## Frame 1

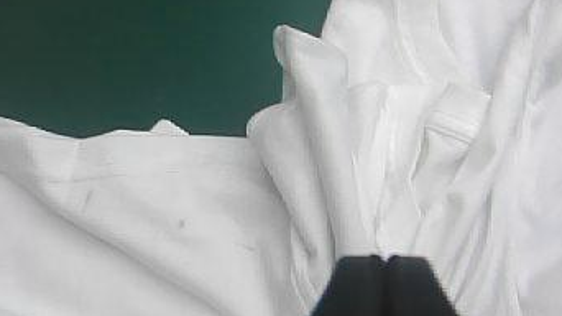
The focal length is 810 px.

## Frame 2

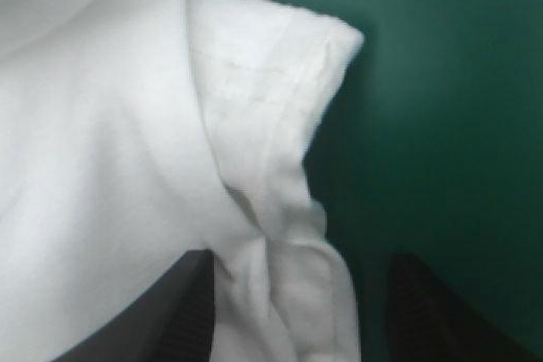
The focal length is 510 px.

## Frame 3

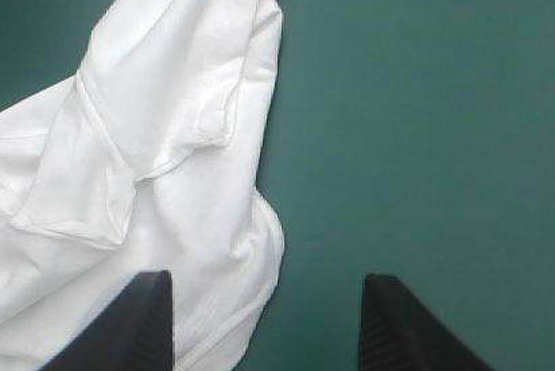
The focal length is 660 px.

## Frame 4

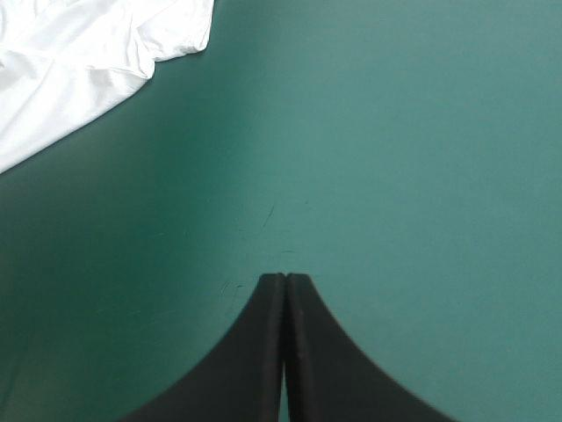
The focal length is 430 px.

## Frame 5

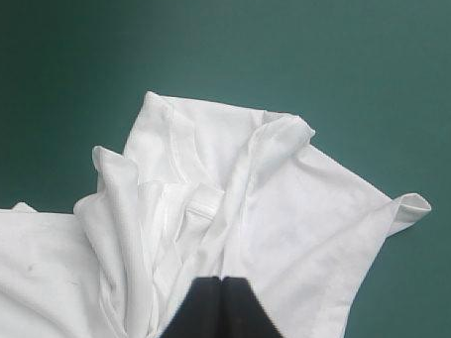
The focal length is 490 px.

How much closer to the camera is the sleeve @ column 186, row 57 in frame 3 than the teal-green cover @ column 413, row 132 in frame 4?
9.9 centimetres.
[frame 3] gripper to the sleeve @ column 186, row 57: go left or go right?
Left.
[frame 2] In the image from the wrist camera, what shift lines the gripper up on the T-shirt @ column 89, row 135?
Left: 4.7 centimetres; up: 3.6 centimetres.
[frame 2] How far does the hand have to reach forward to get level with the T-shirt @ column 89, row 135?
Approx. 0.6 centimetres.
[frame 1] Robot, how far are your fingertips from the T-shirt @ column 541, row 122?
Approx. 30.4 centimetres.
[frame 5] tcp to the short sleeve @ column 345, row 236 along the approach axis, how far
Approx. 26.6 centimetres.
